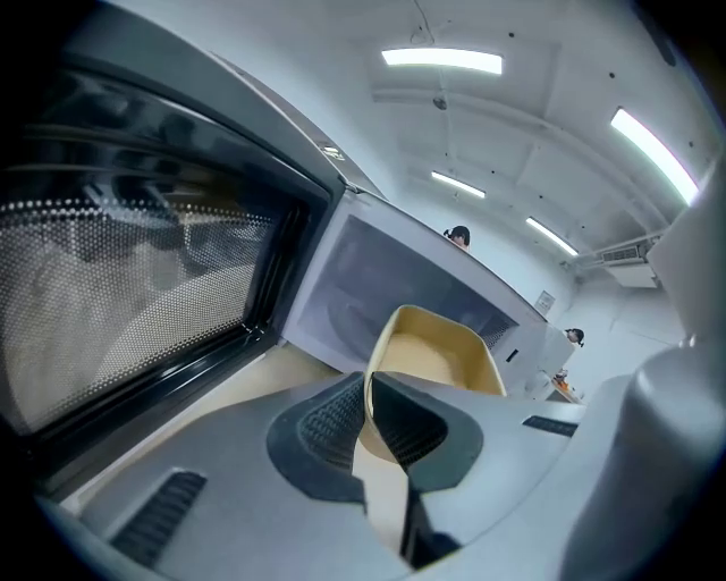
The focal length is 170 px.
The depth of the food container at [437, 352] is 18.9 centimetres.
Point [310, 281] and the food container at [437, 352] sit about 18.2 centimetres from each other.
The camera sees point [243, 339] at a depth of 16.2 centimetres.
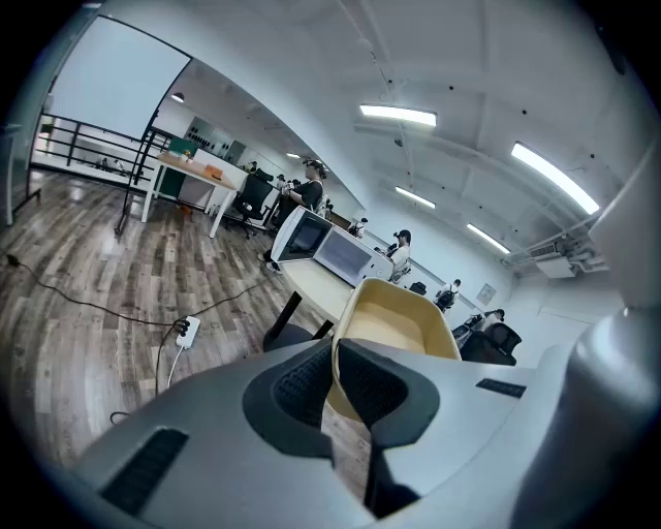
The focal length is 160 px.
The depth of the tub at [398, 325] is 18.5 centimetres.
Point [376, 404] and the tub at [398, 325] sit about 13.3 centimetres from each other.
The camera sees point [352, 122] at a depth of 294.0 centimetres.
